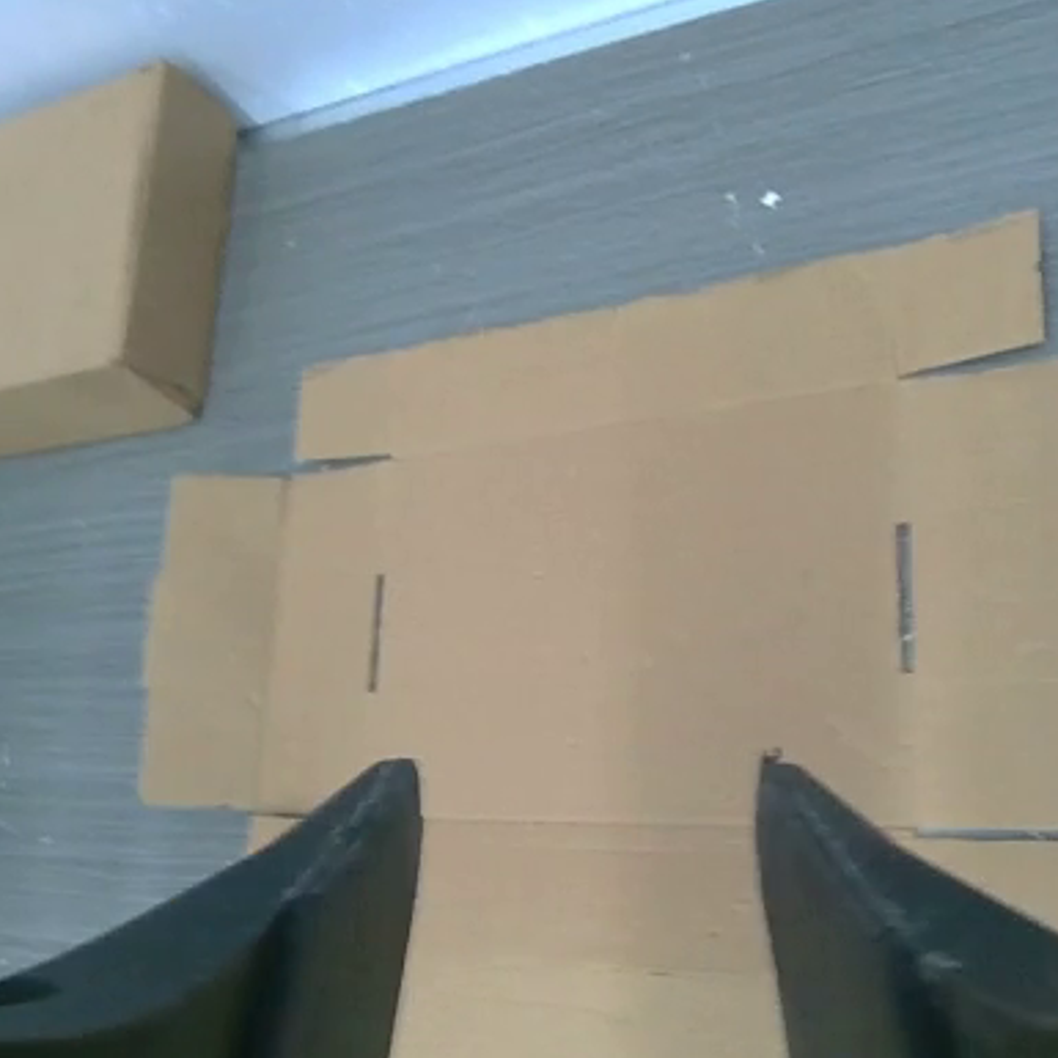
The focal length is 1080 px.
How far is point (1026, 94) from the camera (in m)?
0.441
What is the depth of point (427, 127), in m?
0.585
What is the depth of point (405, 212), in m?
0.581
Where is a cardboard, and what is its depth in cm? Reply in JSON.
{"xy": [39, 278], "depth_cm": 61.1}
